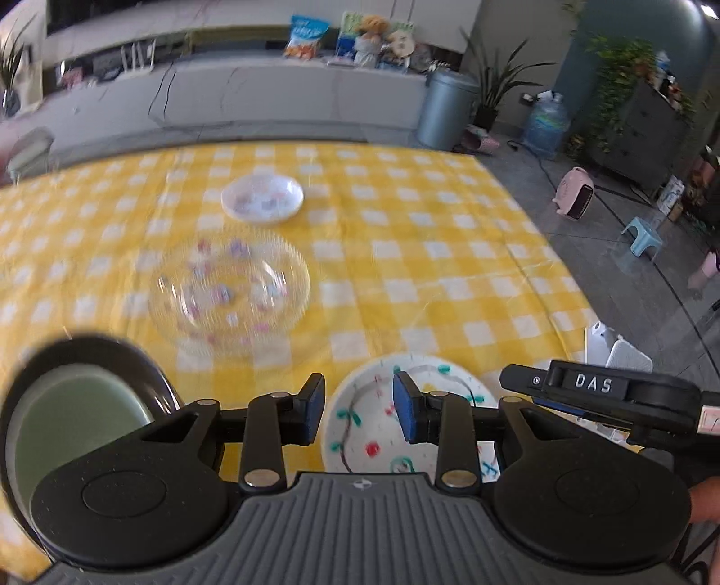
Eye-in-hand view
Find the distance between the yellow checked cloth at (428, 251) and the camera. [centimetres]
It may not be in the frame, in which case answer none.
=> about 37.1 centimeters
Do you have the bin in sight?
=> yes
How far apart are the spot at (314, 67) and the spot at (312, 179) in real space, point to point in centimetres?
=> about 125.9 centimeters
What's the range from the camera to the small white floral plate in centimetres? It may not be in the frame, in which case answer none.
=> about 37.9 centimeters
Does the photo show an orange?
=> no
